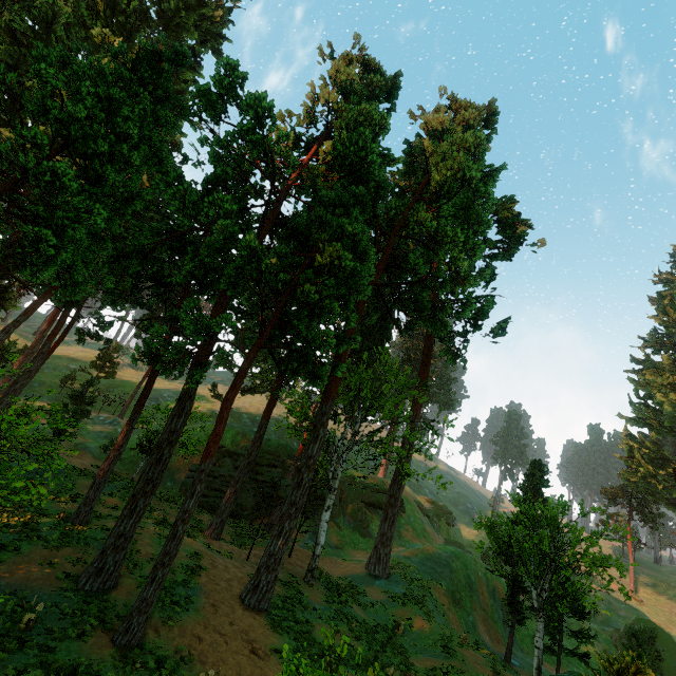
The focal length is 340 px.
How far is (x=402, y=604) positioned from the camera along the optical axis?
23781mm

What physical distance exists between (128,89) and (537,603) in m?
33.7

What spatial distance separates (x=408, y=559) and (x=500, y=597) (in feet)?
36.0

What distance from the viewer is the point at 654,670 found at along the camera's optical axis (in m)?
24.8

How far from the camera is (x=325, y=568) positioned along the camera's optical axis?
2956cm

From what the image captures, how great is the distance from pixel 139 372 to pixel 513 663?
241 ft

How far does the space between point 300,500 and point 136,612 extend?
820 cm

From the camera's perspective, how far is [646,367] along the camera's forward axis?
196 ft

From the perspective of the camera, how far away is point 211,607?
14.7 metres

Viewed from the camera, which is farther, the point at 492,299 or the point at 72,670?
the point at 492,299

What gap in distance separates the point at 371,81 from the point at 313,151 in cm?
686

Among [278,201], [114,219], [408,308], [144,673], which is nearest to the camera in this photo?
[144,673]

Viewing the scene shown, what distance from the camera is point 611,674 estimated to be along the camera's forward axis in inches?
357

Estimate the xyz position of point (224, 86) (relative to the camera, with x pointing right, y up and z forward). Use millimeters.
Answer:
(-5320, 11803, 15836)

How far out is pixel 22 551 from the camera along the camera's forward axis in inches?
543

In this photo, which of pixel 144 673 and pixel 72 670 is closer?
pixel 72 670

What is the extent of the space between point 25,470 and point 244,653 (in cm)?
1025

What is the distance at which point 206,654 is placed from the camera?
12133 mm

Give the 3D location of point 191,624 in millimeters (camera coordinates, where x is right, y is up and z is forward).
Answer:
(-5684, -11142, 13133)

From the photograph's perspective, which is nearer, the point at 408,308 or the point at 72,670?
the point at 72,670

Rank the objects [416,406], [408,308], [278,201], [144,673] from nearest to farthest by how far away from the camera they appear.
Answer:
[144,673], [278,201], [408,308], [416,406]

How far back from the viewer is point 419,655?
1938 centimetres

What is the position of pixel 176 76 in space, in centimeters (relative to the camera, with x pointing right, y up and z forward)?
(-2109, 3422, 4425)
